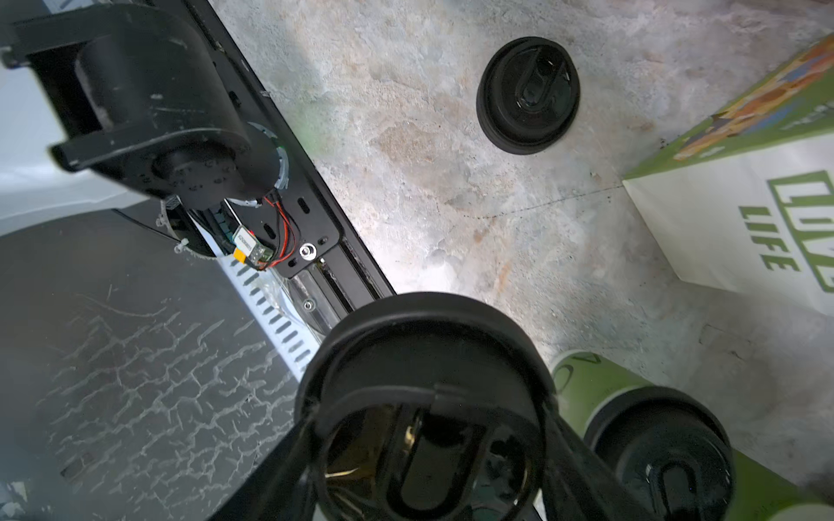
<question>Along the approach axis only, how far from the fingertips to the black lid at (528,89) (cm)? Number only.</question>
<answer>22.0</answer>
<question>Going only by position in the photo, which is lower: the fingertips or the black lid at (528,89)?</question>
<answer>the fingertips</answer>
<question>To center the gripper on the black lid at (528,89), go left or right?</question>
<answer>right</answer>
